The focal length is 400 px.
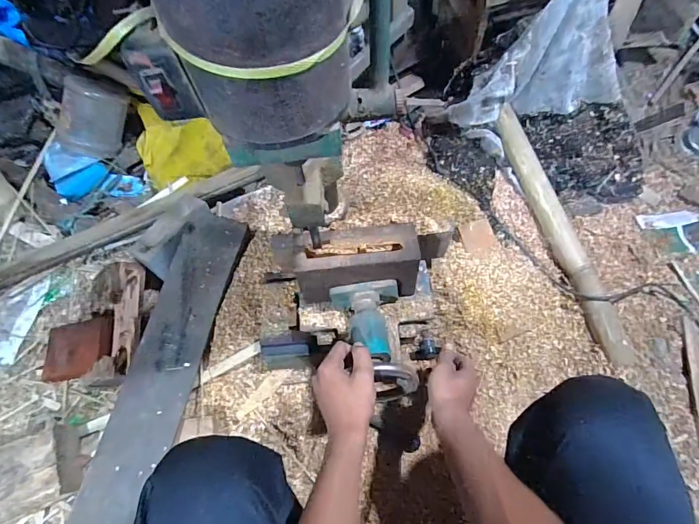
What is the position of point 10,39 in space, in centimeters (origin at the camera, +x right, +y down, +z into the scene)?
(-81.6, -53.7, 97.5)

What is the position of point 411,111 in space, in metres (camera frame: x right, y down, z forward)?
(0.154, -0.379, 1.009)

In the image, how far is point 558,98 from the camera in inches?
35.02

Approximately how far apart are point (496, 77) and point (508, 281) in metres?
0.428

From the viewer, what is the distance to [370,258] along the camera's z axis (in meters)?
0.564

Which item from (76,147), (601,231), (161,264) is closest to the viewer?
(161,264)

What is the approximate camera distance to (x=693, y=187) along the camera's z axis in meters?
0.964

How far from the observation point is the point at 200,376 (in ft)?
2.475

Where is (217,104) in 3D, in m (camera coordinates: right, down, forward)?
(-0.094, -0.112, 0.287)

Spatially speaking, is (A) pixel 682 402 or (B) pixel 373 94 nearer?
(B) pixel 373 94

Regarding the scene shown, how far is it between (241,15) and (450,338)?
637mm

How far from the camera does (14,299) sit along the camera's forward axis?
92.1 centimetres

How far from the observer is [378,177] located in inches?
34.80

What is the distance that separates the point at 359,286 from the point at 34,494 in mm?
650

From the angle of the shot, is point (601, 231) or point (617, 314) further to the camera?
point (601, 231)

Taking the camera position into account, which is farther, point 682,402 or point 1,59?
point 1,59

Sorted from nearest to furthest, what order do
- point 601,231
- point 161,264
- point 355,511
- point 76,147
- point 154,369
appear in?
point 355,511, point 154,369, point 161,264, point 601,231, point 76,147

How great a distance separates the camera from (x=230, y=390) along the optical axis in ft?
2.512

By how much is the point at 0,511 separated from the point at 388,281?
2.488 feet

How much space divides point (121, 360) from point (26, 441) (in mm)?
197

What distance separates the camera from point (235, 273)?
0.813 metres

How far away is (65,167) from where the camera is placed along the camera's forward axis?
1025mm

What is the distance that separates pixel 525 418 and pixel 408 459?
33.3 cm
